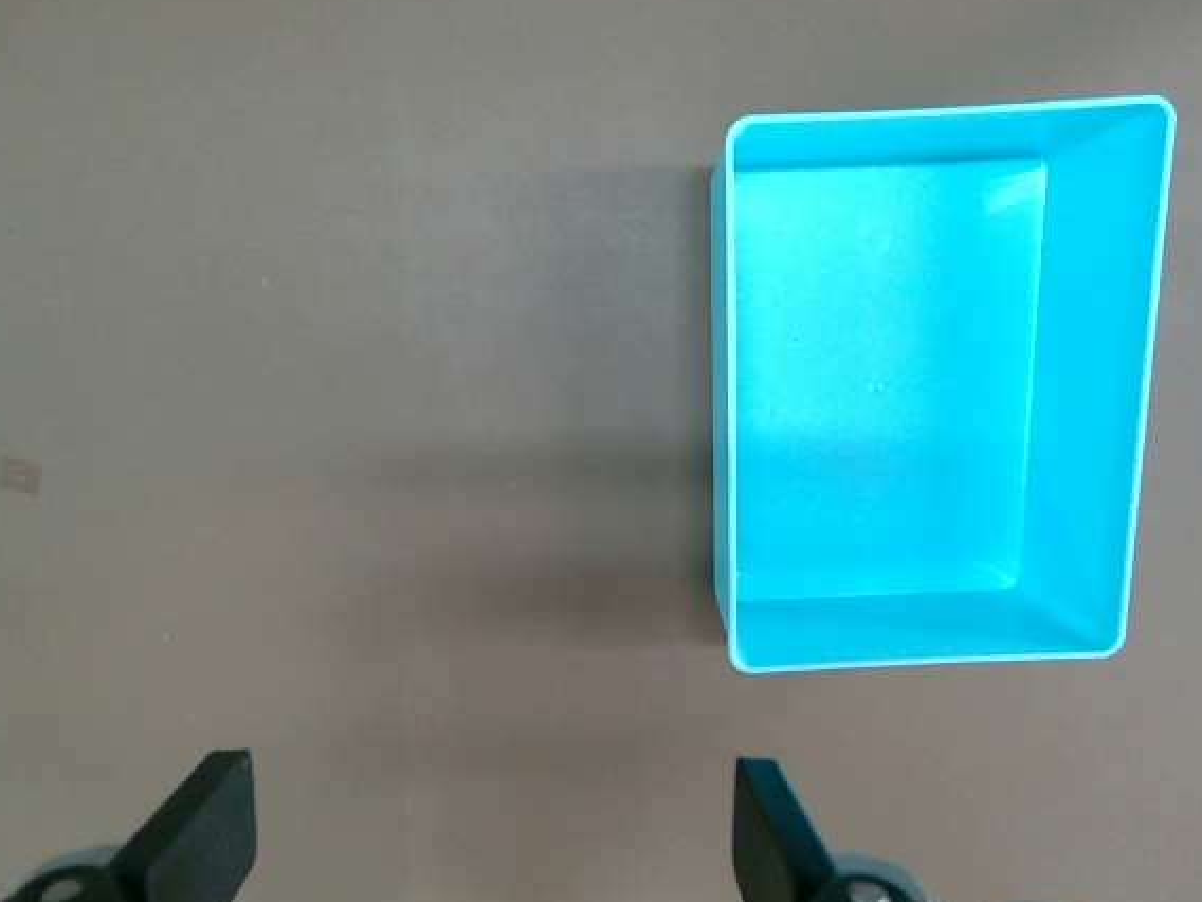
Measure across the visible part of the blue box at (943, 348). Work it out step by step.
Physical size ≈ 32.1 cm
Opposite edges: (941, 110), (947, 661)
Size in pixels = √((947 - 941)² + (661 - 110)²) = 551 px
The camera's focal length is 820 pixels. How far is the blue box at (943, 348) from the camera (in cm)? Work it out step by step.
Depth = focal length × physical size / size in pixels = 820 × 32.1 / 551 = 47.8 cm
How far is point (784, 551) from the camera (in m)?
0.588
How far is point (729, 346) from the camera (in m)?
0.463
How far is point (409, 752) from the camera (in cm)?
62.1
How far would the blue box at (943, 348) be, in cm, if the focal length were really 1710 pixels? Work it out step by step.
Depth = focal length × physical size / size in pixels = 1710 × 32.1 / 551 = 99.6 cm
